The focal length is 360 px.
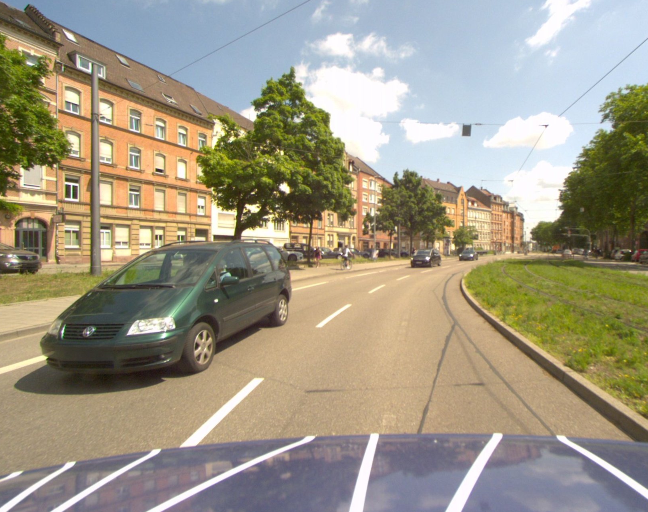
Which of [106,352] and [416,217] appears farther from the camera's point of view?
[416,217]

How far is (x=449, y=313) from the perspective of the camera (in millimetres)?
8771

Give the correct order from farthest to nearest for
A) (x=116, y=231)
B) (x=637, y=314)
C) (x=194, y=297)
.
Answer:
(x=116, y=231) → (x=637, y=314) → (x=194, y=297)

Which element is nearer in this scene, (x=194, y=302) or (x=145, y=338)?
(x=145, y=338)

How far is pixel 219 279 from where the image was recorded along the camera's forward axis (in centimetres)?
620

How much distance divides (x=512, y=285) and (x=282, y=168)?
1315cm

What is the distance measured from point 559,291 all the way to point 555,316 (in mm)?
5243

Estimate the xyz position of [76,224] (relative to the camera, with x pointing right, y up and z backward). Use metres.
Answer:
(-18.62, 2.45, -31.02)

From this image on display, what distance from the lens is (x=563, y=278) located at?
15503 mm

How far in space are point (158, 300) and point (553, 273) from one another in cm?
1949

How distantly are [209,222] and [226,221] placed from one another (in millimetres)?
2481

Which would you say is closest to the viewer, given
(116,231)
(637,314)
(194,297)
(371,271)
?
(194,297)

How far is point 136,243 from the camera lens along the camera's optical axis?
114ft

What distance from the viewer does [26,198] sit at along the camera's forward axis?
92.9 ft

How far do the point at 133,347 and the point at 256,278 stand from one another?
297 centimetres

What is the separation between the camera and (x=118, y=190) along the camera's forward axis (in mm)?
33356

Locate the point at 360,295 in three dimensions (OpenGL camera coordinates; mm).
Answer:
(1399, -1435, -13141)

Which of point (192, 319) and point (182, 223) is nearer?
point (192, 319)

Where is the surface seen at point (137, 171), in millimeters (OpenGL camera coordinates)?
(-15962, 7423, -34648)

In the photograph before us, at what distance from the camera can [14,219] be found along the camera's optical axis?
2778 cm

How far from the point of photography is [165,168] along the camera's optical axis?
37111 mm

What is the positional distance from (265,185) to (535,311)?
15.4m

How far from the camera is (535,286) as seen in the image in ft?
41.8
